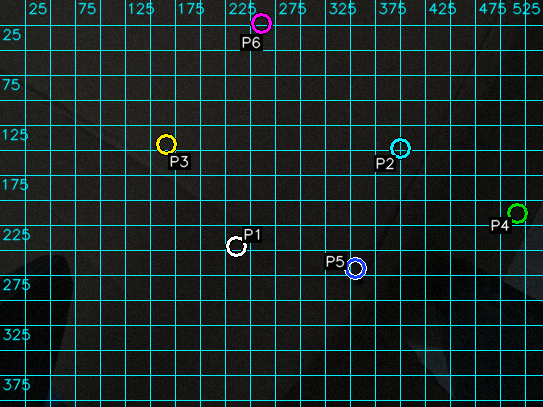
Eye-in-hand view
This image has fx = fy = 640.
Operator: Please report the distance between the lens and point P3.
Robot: around 16.9cm
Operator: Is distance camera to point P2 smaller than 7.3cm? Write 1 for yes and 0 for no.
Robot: 0
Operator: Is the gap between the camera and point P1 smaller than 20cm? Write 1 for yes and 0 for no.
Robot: 1
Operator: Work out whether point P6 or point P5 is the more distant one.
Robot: point P6
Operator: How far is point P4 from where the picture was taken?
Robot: around 16.3cm
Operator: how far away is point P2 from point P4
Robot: around 5.3cm
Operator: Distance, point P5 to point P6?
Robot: around 7.2cm
